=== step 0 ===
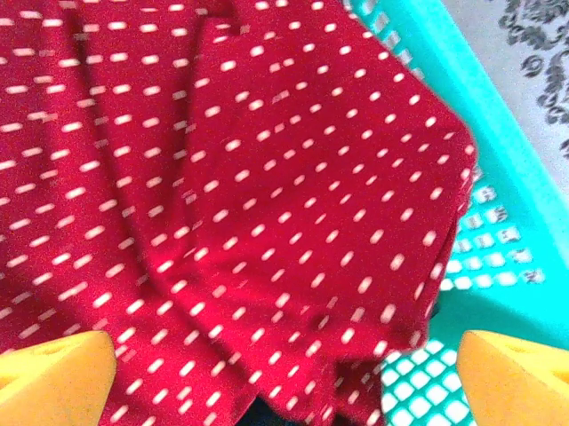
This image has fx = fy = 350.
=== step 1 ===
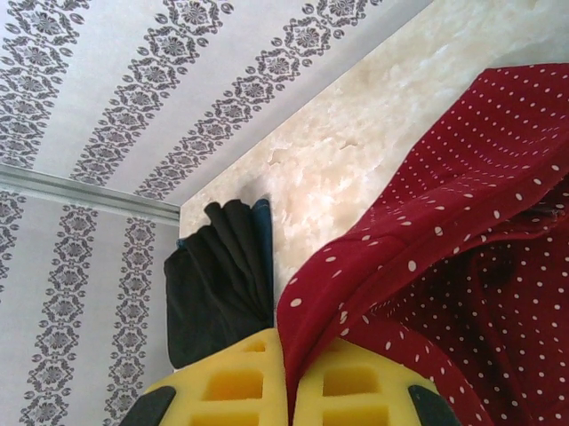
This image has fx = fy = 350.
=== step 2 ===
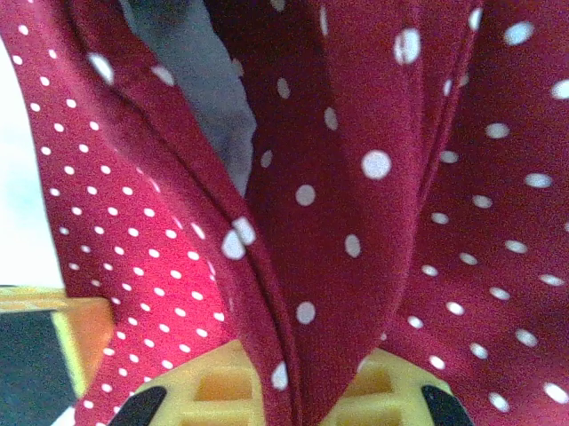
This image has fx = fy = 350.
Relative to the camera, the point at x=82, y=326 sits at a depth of one hundred thirty-one millimetres.
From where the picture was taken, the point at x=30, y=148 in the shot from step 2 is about one hundred fifty-eight millimetres away.
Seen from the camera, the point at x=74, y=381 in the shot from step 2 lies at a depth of one hundred twenty-five millimetres.
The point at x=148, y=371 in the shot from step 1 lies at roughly seven hundred thirty-five millimetres from the camera.
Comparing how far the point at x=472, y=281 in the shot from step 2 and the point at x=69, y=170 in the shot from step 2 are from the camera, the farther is the point at x=69, y=170 in the shot from step 2.
